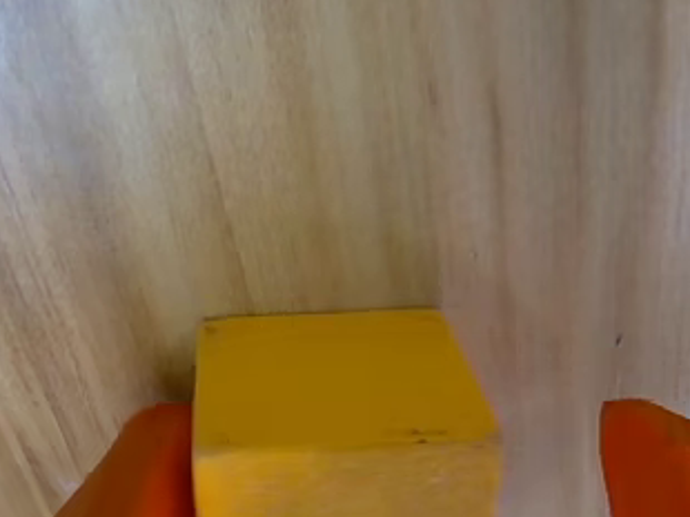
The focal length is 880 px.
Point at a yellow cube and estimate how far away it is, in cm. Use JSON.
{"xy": [348, 433], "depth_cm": 11.2}
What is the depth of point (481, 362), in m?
0.15
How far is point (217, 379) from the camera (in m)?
0.12
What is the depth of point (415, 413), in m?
0.12
